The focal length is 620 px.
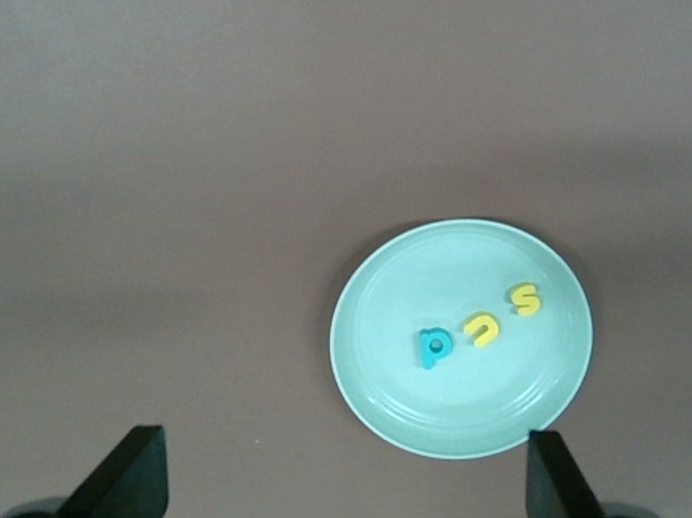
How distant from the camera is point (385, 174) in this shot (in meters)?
0.451

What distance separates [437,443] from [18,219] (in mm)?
367

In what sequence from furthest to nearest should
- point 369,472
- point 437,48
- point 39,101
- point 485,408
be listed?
point 369,472 → point 485,408 → point 39,101 → point 437,48

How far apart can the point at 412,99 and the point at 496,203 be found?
0.326ft

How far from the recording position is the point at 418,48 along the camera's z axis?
42.1 cm

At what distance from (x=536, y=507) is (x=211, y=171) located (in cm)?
36.9

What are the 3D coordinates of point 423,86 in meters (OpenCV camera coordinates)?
(0.055, -0.122, 0.429)

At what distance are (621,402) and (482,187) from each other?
0.718 feet

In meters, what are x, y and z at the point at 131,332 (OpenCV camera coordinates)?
(-0.168, 0.057, 0.504)

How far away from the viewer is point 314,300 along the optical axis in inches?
19.14

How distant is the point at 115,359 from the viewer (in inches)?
20.19

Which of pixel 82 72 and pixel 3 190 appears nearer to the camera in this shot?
pixel 82 72

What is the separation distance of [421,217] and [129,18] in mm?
249

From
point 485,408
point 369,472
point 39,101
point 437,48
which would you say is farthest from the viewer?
point 369,472

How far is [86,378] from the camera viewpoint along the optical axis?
1.705ft

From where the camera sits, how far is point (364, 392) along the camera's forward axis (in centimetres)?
49.5

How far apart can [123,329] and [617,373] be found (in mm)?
397

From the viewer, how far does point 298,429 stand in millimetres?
524

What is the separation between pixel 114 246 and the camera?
0.482m

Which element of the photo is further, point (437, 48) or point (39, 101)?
point (39, 101)

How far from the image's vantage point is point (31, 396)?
528 mm

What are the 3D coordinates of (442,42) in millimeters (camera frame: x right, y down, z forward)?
(67, -151, 418)

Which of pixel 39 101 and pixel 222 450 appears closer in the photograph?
pixel 39 101
